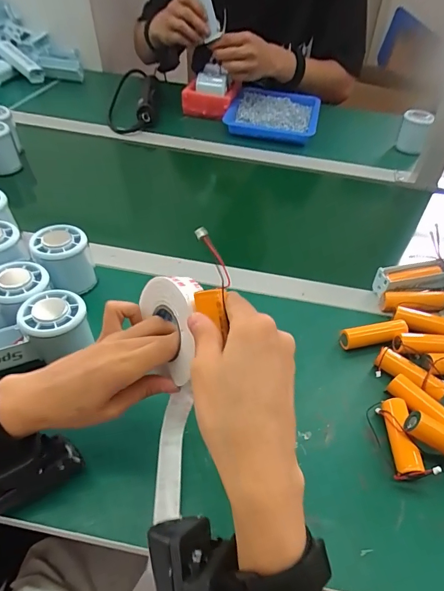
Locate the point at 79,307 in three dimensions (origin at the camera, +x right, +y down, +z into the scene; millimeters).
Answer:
(-129, 20, 369)

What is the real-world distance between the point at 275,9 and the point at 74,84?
471 millimetres

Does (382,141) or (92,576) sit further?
(382,141)

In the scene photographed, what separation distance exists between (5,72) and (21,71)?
0.035 m

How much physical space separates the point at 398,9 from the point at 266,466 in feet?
8.780

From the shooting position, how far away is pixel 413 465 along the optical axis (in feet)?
0.928

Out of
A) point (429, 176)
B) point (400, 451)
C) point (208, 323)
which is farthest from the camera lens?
point (429, 176)

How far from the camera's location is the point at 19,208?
0.696 meters

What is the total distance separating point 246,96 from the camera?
89.7 centimetres

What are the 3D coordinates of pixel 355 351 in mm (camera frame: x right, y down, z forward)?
(145, 68, 404)

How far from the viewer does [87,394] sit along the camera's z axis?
0.259m

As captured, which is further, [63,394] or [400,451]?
[400,451]

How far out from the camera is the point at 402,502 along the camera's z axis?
0.280 metres

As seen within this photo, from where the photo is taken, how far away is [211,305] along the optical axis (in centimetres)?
25.1

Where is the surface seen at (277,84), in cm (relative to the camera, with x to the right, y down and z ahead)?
(12.4, -42.2, 91.9)

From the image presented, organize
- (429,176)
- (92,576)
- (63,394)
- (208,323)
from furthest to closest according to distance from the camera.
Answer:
(429,176)
(92,576)
(63,394)
(208,323)

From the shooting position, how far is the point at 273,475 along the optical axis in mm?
174

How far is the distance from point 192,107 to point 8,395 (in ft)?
2.404

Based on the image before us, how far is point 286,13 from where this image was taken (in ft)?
3.261

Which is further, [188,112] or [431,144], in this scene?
[188,112]

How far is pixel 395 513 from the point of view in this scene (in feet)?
0.898

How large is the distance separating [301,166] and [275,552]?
0.671 meters

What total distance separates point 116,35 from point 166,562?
1.252m
